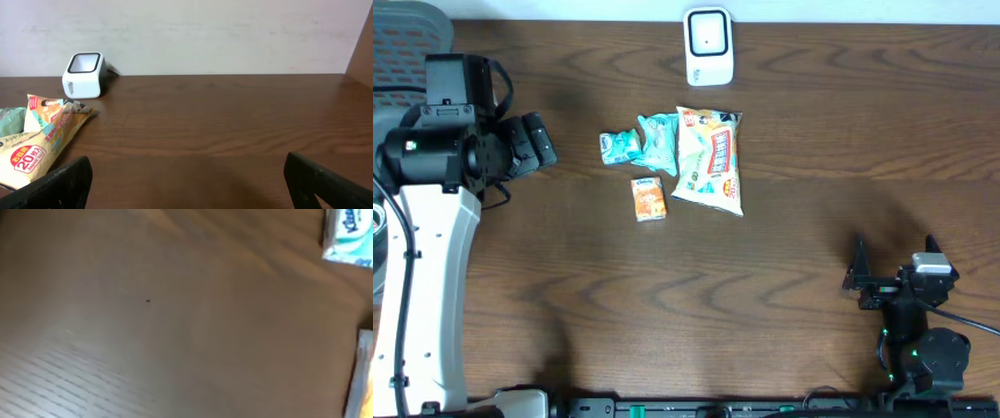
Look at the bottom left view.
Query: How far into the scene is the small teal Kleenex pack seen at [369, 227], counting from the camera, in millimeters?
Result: The distance from the camera to the small teal Kleenex pack seen at [369, 227] is 305 mm.
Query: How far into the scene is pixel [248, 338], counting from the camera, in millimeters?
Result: The distance from the camera to pixel [248, 338] is 340 mm.
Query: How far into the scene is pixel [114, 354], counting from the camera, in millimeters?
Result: The distance from the camera to pixel [114, 354] is 332 mm.
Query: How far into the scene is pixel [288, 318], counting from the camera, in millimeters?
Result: The distance from the camera to pixel [288, 318] is 342 mm.
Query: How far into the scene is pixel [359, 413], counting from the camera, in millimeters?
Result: The distance from the camera to pixel [359, 413] is 323 mm.
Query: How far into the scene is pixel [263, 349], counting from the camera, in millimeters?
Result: The distance from the camera to pixel [263, 349] is 342 mm.
